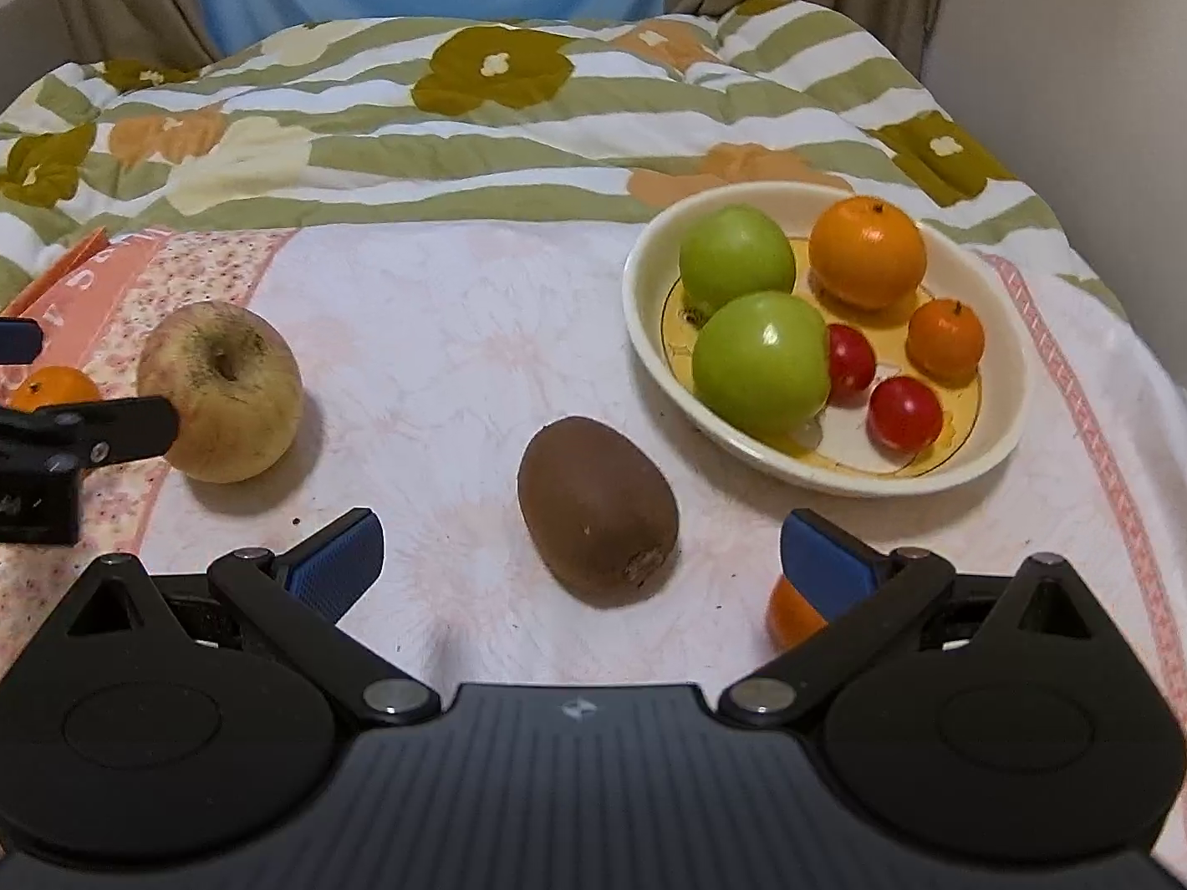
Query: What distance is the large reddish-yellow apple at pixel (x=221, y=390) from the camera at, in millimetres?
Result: Approximately 202mm
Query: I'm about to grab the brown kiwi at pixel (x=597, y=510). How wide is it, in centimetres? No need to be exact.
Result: Approximately 5cm
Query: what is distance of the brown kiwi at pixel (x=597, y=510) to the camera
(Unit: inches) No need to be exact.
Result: Approximately 8in
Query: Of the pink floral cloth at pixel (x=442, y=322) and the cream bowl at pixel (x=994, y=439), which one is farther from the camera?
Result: The pink floral cloth
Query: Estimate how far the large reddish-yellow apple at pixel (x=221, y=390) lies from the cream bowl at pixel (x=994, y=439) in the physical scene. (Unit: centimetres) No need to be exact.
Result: Approximately 30cm
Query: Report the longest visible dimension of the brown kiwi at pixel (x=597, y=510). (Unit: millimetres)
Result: Approximately 71mm
